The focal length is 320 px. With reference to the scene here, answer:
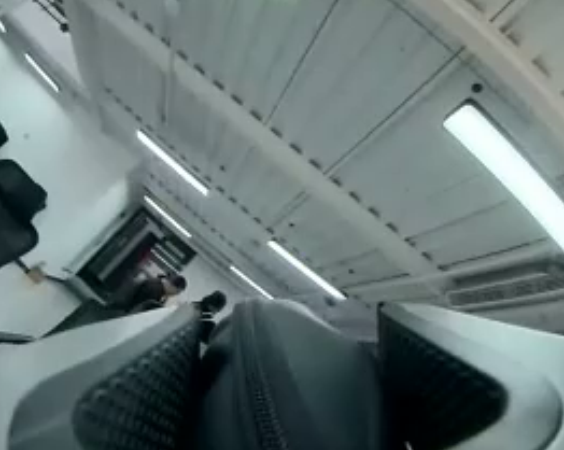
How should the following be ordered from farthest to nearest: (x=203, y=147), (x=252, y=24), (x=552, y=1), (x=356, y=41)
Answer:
(x=203, y=147) > (x=252, y=24) > (x=356, y=41) > (x=552, y=1)

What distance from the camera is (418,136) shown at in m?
2.058

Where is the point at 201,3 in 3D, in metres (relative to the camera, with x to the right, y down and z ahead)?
(-0.654, -1.719, 2.128)

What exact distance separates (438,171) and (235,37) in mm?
1862

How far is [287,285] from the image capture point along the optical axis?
5.983 metres

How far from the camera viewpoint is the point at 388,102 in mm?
1975

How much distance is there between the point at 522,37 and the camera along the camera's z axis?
1.182m

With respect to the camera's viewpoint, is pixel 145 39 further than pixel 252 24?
Yes

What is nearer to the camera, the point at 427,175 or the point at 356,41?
the point at 356,41

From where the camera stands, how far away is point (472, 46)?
121.8 cm

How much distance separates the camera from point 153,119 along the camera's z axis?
4.271 meters

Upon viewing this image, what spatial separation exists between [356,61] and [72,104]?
5.346 meters

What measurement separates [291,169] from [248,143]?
684 millimetres

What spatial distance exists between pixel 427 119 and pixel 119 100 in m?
4.524

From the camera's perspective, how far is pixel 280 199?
389.2 centimetres

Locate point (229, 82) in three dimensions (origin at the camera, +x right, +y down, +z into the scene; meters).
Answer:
(-0.490, -1.280, 2.741)

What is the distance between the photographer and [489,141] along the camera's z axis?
1373 millimetres

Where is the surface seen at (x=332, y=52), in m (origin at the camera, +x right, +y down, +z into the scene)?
(0.336, -1.109, 1.897)

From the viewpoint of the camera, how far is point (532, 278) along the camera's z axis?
85.52 inches

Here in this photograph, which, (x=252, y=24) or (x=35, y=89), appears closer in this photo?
(x=252, y=24)

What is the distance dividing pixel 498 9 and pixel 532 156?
36.54 inches

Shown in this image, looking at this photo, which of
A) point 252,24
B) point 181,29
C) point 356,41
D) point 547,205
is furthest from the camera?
point 181,29

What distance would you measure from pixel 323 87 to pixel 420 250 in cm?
190.7
